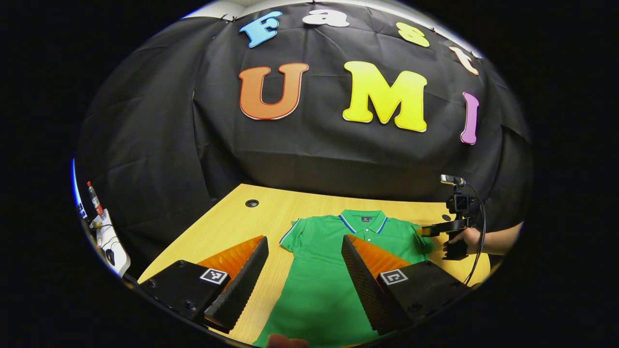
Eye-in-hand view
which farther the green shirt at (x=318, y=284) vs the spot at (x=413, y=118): the spot at (x=413, y=118)
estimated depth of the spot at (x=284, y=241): 372 mm
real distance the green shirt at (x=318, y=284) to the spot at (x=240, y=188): 578 mm
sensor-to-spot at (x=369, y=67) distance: 422 mm
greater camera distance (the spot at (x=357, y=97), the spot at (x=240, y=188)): the spot at (x=240, y=188)
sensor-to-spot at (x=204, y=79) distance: 482 mm
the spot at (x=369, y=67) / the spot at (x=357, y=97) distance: 171 mm
